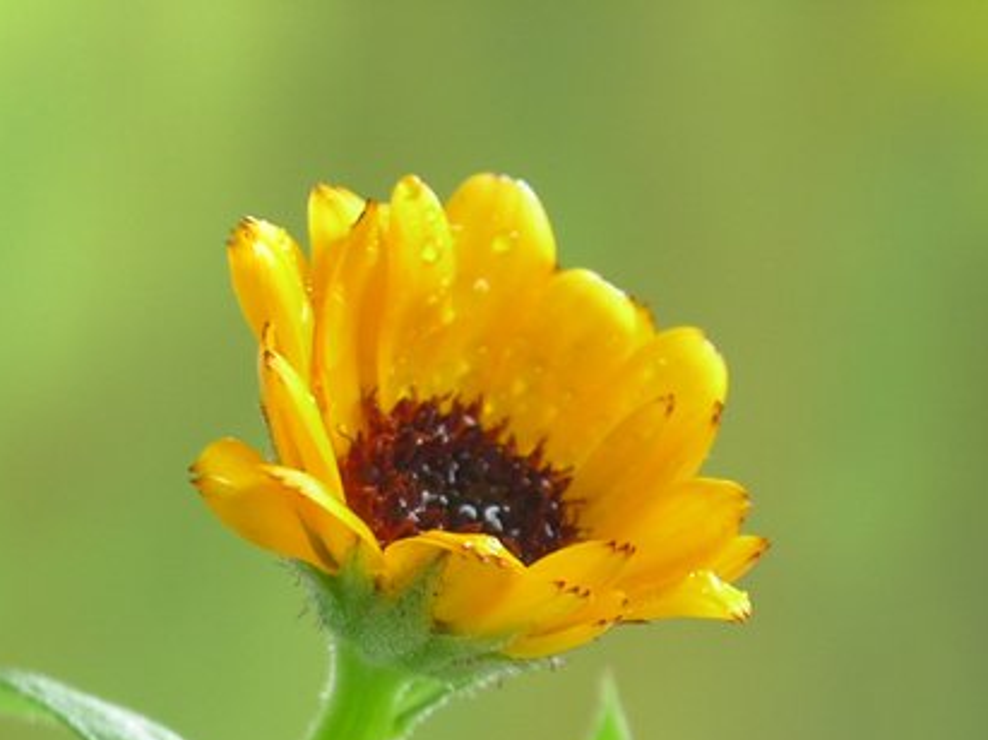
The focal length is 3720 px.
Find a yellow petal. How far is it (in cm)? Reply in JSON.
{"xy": [349, 323], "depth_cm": 26.6}
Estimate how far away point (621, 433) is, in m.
0.272
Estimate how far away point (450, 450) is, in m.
0.276
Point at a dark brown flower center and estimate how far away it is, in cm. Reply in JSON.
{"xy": [453, 479], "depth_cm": 27.5}
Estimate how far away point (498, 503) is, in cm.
27.6
